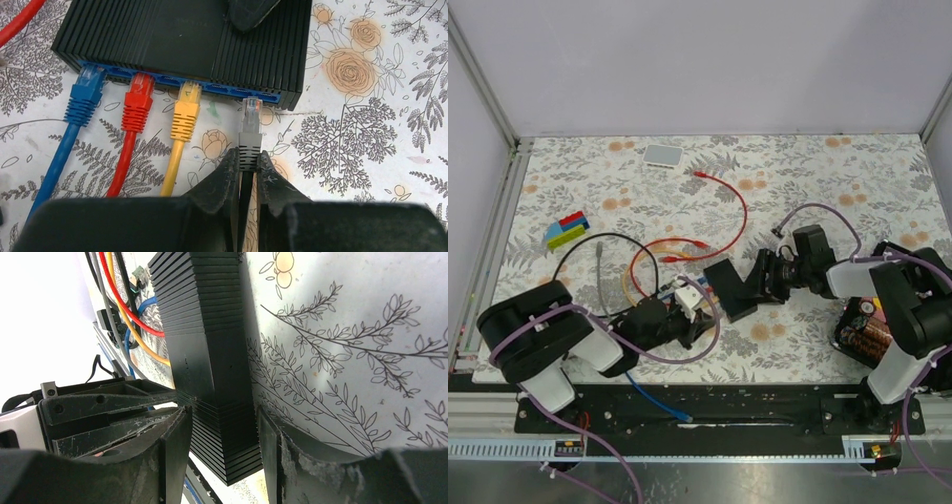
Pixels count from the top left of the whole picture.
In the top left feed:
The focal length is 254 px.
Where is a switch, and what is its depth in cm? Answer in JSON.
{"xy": [176, 33], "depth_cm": 14.5}
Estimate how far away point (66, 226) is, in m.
0.03
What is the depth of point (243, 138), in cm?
14.0
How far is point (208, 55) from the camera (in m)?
0.14
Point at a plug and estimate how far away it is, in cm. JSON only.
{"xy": [251, 122], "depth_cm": 14.3}
